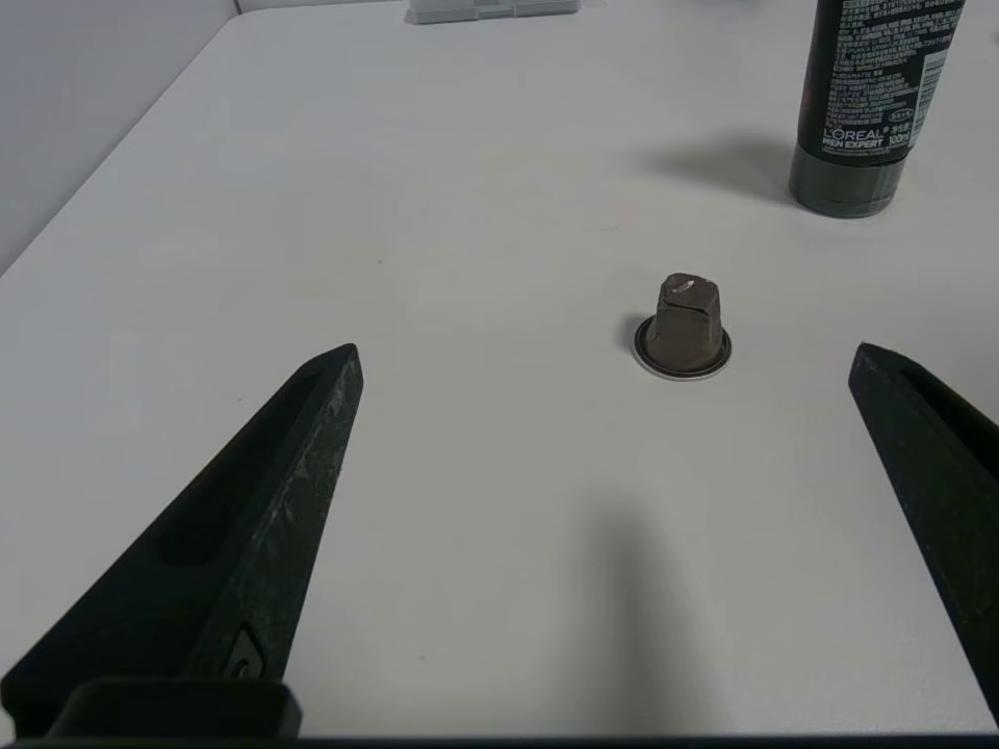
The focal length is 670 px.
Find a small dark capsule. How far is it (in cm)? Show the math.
Pixel: (684, 329)
Edge pixels: (666, 375), (713, 281)
Span in the image = √((713 - 666)² + (375 - 281)²) = 105 px
Physical span ≈ 4.4 cm
Depth = focal length × physical span / span in the image = 670 × 4.4 / 105 = 28.1 cm
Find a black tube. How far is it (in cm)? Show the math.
Pixel: (869, 104)
Edge pixels: (804, 93), (925, 113)
Span in the image = √((925 - 804)² + (113 - 93)²) = 123 px
Physical span ≈ 5.6 cm
Depth = focal length × physical span / span in the image = 670 × 5.6 / 123 = 30.5 cm
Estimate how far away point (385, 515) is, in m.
0.251
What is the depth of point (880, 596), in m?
0.218
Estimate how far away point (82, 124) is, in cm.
45.0
